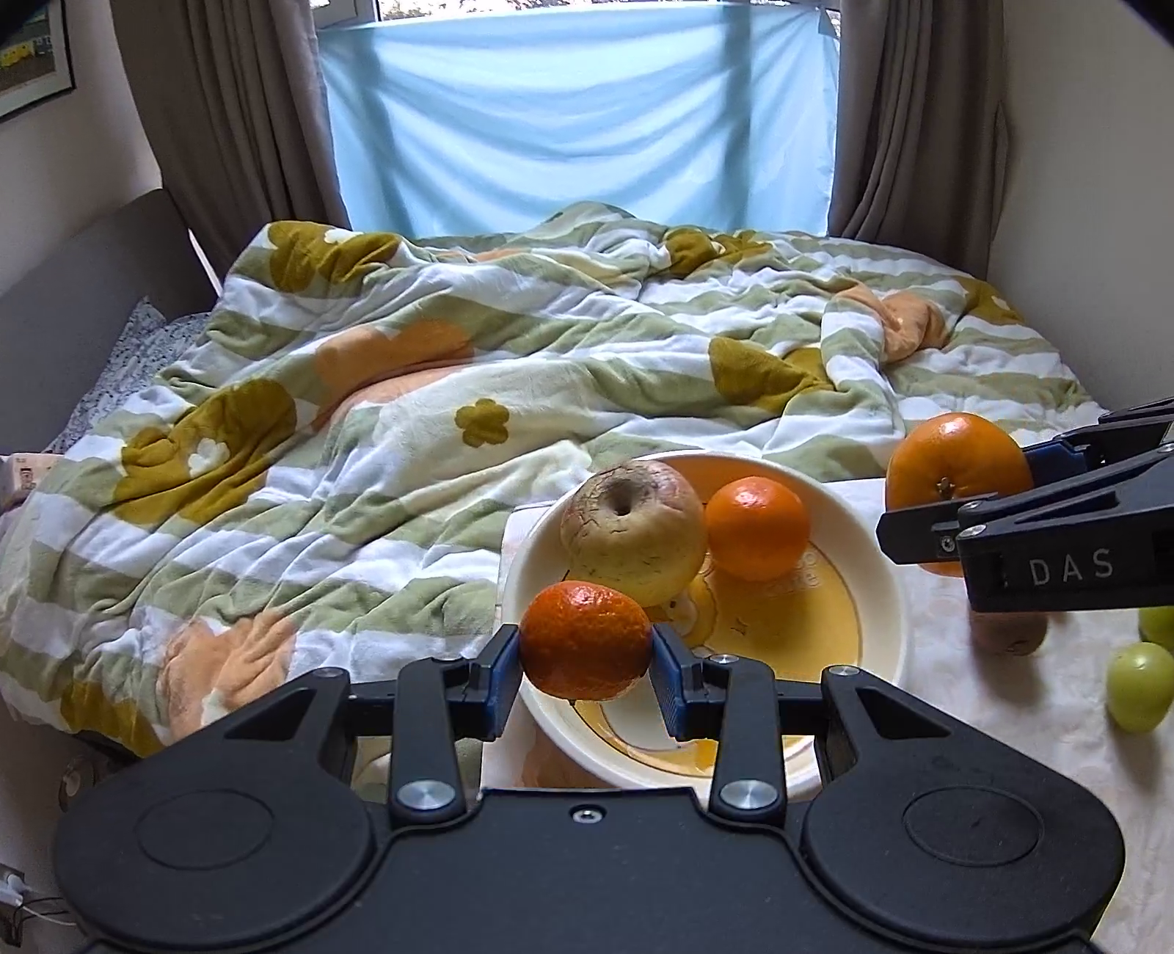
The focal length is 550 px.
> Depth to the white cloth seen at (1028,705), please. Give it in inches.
8.3 inches
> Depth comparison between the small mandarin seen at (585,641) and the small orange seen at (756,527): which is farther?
The small orange
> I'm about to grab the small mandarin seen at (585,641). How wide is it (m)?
0.031 metres
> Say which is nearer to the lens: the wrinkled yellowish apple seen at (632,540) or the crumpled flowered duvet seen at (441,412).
The wrinkled yellowish apple
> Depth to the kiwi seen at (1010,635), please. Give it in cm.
21.5 centimetres
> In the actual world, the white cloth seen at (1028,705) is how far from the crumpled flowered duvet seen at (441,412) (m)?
0.633 metres
